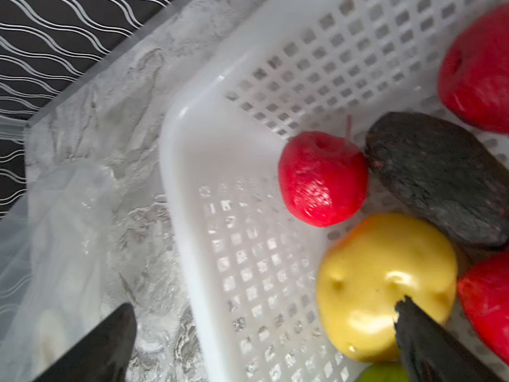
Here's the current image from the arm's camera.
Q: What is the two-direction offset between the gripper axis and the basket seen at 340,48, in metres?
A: right 0.042 m / up 0.076 m
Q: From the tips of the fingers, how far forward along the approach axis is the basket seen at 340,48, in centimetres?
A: 9.3 cm
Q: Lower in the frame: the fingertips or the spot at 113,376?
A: the spot at 113,376
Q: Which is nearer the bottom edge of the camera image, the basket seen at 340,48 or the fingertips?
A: the fingertips
